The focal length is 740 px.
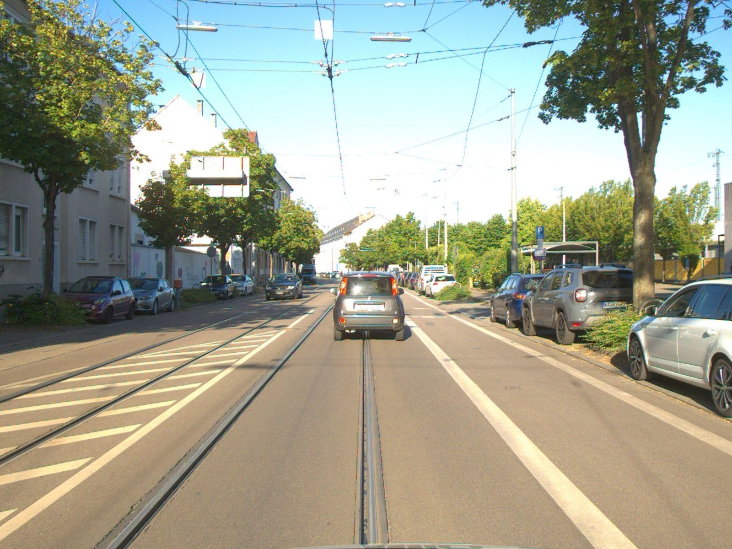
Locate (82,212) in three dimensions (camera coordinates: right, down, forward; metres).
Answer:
(-12.06, -2.53, 31.71)

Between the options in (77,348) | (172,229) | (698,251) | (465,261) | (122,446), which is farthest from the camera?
(698,251)

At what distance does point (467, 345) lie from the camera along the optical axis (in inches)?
613

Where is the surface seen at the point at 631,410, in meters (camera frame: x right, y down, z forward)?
(3.02, 1.47, 8.34)

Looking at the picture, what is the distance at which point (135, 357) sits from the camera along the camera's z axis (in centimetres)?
1367

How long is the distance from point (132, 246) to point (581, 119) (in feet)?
90.9

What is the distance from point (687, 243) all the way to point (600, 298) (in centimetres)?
5012

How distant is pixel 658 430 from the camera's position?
7.23 m

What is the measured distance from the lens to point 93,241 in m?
33.5

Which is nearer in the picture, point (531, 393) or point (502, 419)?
point (502, 419)

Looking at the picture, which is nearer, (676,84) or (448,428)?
(448,428)

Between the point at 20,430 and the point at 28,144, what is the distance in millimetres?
15783

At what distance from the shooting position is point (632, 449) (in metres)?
6.47

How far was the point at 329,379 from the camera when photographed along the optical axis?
10702mm

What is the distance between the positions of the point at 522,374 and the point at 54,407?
645 centimetres

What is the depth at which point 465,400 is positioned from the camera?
889 cm

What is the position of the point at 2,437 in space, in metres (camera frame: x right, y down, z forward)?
(-3.45, 1.47, 7.11)

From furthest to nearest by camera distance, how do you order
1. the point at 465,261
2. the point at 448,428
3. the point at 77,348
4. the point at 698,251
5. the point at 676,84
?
the point at 698,251, the point at 465,261, the point at 77,348, the point at 676,84, the point at 448,428

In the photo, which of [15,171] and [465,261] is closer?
[15,171]

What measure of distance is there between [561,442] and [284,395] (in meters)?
3.79

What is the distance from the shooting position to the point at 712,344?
838 centimetres

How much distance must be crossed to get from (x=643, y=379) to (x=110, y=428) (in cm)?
722

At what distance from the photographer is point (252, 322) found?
75.2 feet
